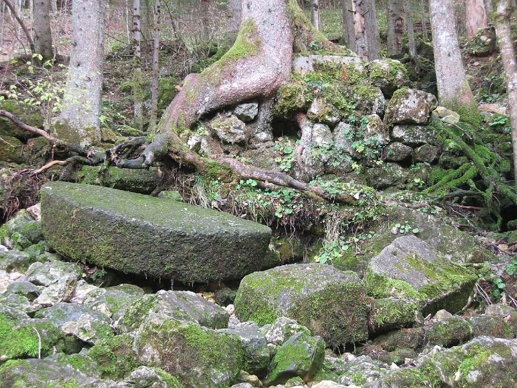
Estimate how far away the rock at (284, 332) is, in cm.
316.4
